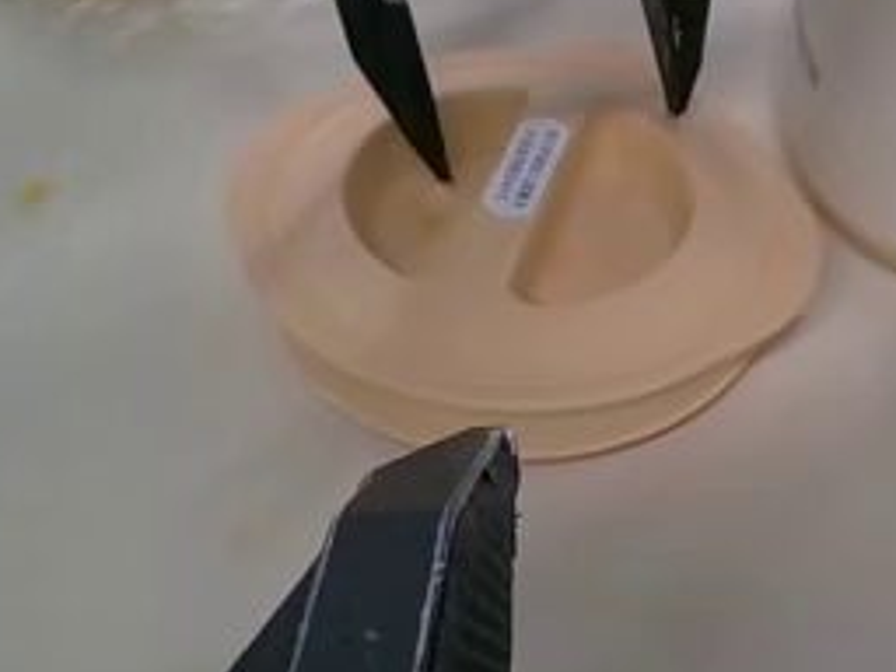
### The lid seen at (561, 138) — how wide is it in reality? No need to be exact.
13 cm

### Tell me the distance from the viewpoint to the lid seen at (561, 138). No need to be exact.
33 cm

